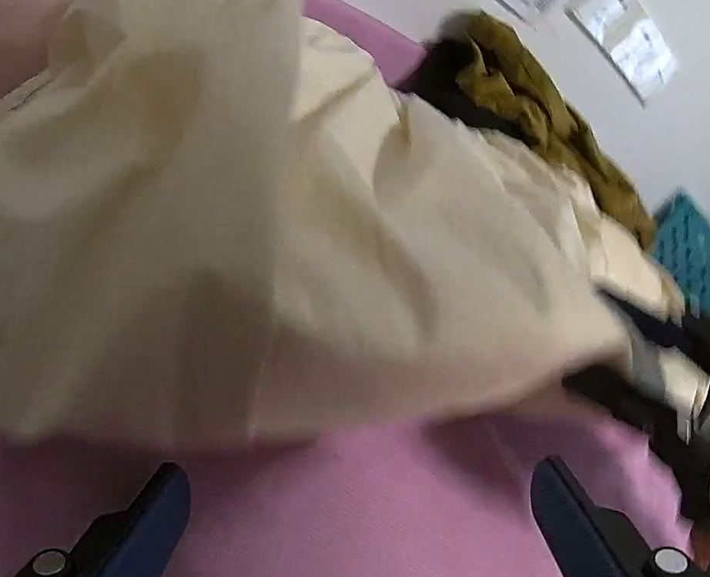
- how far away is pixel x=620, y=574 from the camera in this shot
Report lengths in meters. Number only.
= 0.061
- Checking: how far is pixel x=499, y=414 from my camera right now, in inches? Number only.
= 8.1
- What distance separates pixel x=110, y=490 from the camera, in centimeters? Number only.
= 9.9
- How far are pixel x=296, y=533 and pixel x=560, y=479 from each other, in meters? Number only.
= 0.075
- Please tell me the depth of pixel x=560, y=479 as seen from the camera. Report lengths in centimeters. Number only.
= 9.1
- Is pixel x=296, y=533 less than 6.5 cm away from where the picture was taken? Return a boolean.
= false
